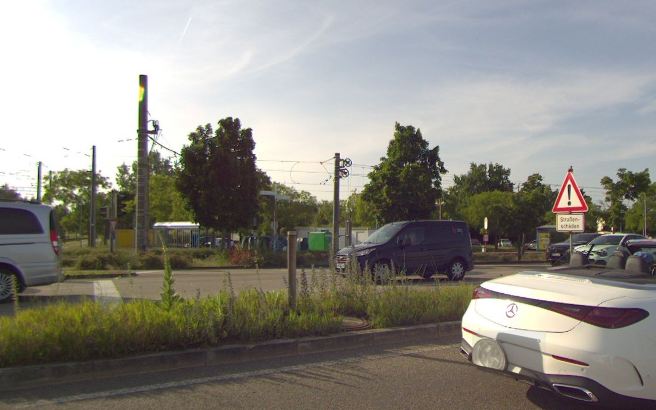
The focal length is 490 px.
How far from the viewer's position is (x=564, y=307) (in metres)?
2.99

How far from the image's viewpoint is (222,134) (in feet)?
96.4

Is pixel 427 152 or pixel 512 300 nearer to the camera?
pixel 512 300

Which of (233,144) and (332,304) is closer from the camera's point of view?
(332,304)

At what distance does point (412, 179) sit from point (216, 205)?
36.4ft

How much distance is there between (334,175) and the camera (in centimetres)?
3321

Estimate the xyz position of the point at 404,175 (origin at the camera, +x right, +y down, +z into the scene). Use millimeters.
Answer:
(4098, -1506, 26034)

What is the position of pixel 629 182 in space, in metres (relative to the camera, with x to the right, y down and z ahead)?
(23.12, -1.67, 35.41)

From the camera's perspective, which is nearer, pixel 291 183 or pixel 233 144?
pixel 233 144

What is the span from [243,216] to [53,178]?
36.7 m

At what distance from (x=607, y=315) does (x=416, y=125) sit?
101 ft

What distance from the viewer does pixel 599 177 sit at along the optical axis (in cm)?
3520

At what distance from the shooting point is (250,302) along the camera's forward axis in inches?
236

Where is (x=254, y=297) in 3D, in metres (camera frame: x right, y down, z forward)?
(-0.95, 1.16, 6.52)

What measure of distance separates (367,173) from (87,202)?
4319 cm

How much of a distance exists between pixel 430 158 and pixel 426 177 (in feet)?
4.85

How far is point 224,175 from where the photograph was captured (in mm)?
28366

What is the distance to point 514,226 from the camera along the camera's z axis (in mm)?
30107

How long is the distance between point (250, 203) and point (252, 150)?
3216 mm

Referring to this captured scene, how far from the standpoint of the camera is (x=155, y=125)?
30.0 m

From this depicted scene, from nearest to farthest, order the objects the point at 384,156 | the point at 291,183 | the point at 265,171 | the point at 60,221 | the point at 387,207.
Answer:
the point at 60,221
the point at 387,207
the point at 384,156
the point at 265,171
the point at 291,183

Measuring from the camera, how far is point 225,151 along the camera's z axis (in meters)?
28.5

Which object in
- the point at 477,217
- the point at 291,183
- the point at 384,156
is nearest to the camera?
the point at 384,156
